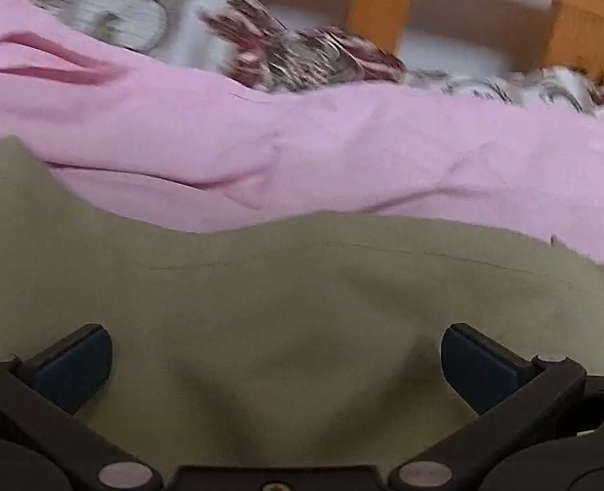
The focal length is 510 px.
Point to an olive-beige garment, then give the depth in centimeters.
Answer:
[270,315], 15.5 centimeters

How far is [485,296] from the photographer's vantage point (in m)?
0.159

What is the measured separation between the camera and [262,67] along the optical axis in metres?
0.330

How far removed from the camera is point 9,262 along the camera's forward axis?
0.488 feet

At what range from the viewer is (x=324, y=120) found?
305mm

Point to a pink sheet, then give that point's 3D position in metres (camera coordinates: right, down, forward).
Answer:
[148,123], at (-0.081, -0.064, 0.256)

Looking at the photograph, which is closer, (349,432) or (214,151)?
(349,432)

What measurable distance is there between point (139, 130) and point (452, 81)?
251 mm

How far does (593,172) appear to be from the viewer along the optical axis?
29.1 centimetres

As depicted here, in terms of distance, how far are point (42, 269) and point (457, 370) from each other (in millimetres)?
131

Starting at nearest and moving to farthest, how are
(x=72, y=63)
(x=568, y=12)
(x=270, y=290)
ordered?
1. (x=270, y=290)
2. (x=72, y=63)
3. (x=568, y=12)

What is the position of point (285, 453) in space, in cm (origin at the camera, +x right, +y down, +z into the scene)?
(-0.4, 5.5, 12.7)

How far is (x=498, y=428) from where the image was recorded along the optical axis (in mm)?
74

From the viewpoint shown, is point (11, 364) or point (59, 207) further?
point (59, 207)

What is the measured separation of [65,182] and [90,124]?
0.154ft

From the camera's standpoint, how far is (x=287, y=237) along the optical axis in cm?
17.6

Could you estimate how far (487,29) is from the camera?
0.411 meters

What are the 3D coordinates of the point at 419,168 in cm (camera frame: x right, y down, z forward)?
(6.5, -4.1, 27.3)

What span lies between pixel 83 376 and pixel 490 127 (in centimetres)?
29.6
